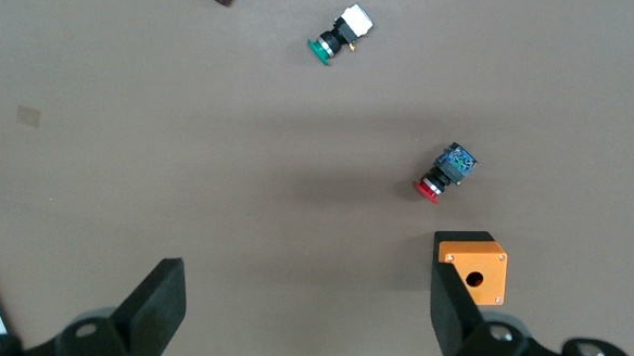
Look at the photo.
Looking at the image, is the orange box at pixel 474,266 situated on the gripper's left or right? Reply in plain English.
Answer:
Easy: right.
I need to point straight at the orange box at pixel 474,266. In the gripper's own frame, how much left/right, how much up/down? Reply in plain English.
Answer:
You'd move 18.1 cm to the right and 16.4 cm down.
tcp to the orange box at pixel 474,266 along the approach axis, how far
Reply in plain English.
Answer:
Around 33.4 cm to go.
